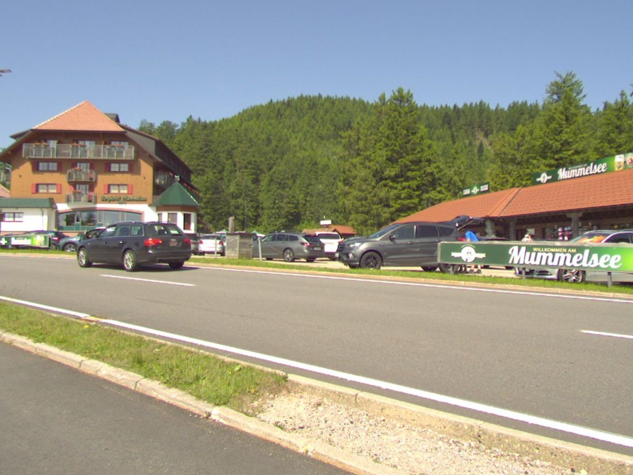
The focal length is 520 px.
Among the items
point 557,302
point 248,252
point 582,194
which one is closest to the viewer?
point 557,302

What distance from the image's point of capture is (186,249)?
1474 cm

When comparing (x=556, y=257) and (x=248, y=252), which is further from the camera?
(x=248, y=252)

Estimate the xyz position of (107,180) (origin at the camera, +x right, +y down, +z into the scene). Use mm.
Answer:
(-28131, -7485, 70978)

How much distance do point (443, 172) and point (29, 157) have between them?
54.5m

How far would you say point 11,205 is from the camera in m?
68.2

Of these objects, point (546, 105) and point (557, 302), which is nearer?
point (557, 302)

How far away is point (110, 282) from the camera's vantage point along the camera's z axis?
12.6 meters

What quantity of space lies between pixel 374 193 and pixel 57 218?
42153 mm

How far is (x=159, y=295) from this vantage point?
10.0 m

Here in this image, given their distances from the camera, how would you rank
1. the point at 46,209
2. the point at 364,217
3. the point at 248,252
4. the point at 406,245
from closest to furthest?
1. the point at 406,245
2. the point at 248,252
3. the point at 364,217
4. the point at 46,209

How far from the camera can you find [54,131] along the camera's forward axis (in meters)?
68.7

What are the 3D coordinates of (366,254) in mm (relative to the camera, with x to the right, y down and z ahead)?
(1593, 505, 16562)

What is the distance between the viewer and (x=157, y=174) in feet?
237

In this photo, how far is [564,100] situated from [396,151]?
71.4 feet

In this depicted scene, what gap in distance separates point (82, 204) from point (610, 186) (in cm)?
6280

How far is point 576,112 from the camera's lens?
208ft

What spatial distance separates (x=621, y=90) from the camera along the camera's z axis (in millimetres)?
72812

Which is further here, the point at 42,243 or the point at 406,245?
the point at 42,243

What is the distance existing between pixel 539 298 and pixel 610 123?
247 ft

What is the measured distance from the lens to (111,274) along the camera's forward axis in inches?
582

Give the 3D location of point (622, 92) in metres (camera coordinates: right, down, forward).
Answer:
(43.65, -20.10, 72.85)

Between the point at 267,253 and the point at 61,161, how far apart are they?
182ft
